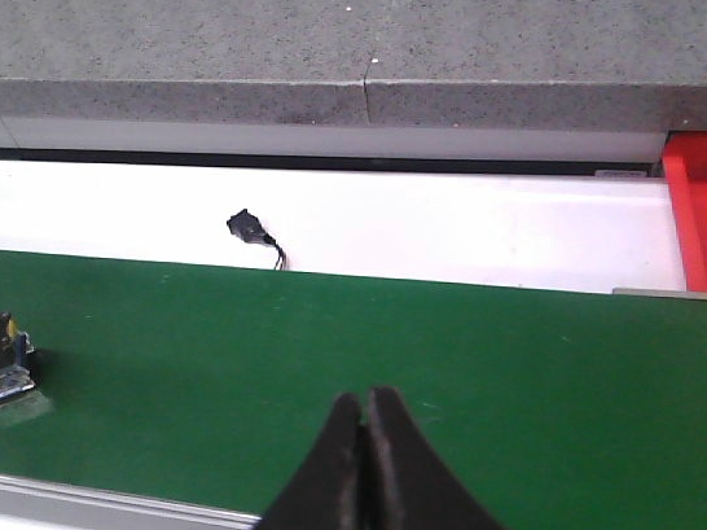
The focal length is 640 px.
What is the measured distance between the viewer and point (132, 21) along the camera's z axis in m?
0.580

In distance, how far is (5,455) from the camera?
0.335 m

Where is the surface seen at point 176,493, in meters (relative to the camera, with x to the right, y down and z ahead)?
(-0.086, 0.110, 0.312)

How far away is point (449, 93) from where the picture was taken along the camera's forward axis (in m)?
0.464

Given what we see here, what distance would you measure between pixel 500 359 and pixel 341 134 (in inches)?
10.55

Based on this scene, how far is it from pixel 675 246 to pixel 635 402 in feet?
0.555

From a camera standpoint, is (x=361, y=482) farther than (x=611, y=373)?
No

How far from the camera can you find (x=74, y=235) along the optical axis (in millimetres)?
548

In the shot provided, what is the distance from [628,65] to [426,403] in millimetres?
285

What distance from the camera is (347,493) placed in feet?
0.261

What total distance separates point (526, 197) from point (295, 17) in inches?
9.75

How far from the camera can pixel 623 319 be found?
0.341 m

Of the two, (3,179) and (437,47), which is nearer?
(437,47)

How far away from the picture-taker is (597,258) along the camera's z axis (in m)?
0.456

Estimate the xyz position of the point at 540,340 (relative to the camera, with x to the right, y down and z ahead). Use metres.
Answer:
(0.100, 0.040, 0.340)

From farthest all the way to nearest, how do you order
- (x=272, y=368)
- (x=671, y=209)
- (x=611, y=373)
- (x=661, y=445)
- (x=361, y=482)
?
(x=671, y=209) → (x=272, y=368) → (x=611, y=373) → (x=661, y=445) → (x=361, y=482)

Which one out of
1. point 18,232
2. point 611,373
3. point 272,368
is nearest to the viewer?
point 611,373

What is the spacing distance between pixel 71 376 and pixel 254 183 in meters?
0.249

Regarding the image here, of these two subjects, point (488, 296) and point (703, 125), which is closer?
point (488, 296)

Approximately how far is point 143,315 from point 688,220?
1.177 feet

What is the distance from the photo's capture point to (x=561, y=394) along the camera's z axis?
31.8 cm

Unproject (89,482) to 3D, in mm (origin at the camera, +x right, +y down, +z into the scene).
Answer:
(-131, 108, 320)

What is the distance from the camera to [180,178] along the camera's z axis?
0.579 m
